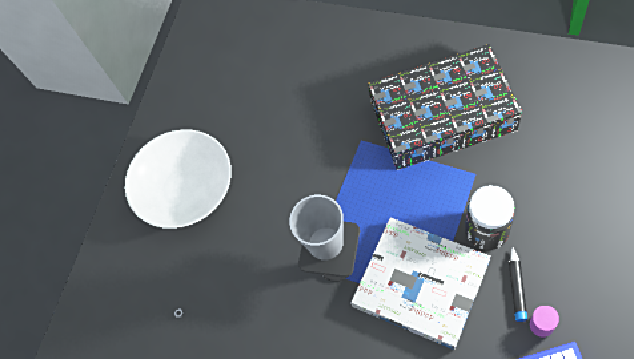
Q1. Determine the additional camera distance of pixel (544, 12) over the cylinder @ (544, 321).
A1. 1.1 m

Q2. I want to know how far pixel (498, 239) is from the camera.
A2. 1.2 m

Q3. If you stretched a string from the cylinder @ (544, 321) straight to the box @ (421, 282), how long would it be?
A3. 0.2 m

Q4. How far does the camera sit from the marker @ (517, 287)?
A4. 1.2 m

